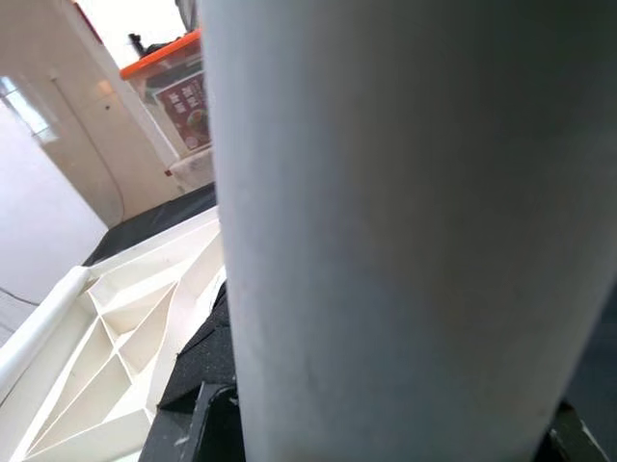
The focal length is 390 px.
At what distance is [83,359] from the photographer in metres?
0.38

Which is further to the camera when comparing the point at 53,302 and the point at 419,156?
the point at 53,302

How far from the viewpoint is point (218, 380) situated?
0.07m

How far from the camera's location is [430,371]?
5.0 cm

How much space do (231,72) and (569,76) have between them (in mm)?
34

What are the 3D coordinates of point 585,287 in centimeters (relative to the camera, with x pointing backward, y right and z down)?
(-4.8, 3.4, 0.7)

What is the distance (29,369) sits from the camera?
0.41m

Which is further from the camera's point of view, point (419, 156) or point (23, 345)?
point (23, 345)

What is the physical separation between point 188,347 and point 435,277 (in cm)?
5.2

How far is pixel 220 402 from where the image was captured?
6.4 centimetres

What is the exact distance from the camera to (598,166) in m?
0.04

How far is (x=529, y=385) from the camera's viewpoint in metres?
0.05

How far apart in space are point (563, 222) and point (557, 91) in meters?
0.01

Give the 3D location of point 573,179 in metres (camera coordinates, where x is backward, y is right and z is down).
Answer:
(-0.040, 0.027, -0.005)

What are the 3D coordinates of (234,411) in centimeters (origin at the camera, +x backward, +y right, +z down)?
(-6.6, -1.3, 3.1)

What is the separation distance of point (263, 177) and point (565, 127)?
32mm

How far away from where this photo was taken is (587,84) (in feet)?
0.12

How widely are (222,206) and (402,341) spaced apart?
30 mm

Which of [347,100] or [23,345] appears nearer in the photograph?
[347,100]

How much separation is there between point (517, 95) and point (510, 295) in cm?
2.2

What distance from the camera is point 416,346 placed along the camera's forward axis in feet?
0.16
